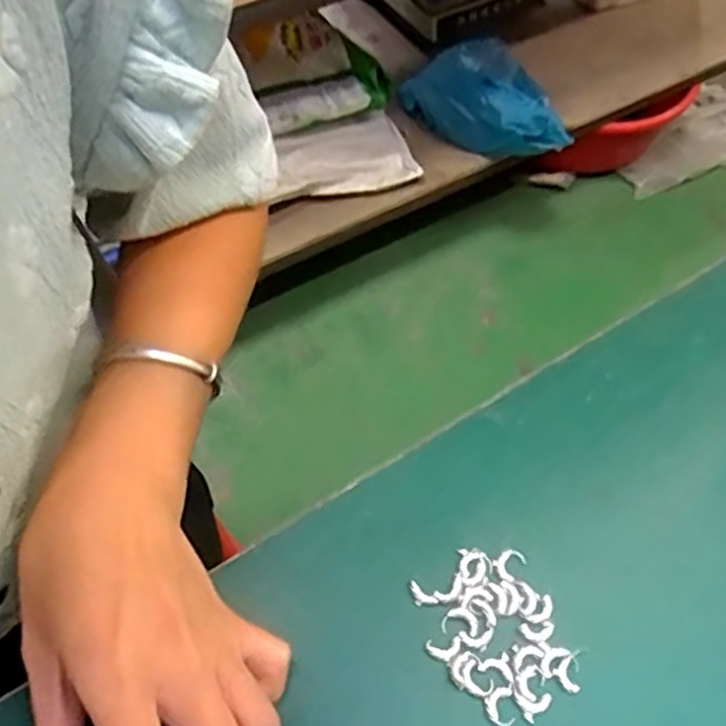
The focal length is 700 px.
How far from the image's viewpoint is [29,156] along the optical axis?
21.9cm

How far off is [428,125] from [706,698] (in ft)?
3.652

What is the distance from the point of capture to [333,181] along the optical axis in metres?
1.121

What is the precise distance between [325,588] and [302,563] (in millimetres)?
14

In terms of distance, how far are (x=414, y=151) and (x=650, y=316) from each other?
0.911 metres

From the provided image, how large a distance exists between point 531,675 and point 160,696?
0.477 ft

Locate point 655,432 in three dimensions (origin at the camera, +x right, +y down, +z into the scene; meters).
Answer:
(0.141, 0.034, 0.341)

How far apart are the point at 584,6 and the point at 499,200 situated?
1.398 feet

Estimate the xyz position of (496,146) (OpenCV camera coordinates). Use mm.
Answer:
(216, -349, 1178)

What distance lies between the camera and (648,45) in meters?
1.441

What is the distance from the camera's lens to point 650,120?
1317mm

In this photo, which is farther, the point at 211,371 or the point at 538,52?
the point at 538,52

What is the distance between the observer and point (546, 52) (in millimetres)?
1439

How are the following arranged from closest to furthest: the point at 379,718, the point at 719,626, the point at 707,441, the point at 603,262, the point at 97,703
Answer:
the point at 97,703 → the point at 379,718 → the point at 719,626 → the point at 707,441 → the point at 603,262

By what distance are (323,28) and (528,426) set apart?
1021mm

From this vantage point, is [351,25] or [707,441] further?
[351,25]

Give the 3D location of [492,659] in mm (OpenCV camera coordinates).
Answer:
(52, 119, 274)

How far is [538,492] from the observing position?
0.321 metres

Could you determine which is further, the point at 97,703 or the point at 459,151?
the point at 459,151

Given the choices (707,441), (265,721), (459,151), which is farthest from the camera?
(459,151)

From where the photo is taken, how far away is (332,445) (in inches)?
45.16

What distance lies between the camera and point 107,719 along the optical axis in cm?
20.3

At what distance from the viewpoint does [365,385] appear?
119.8 centimetres
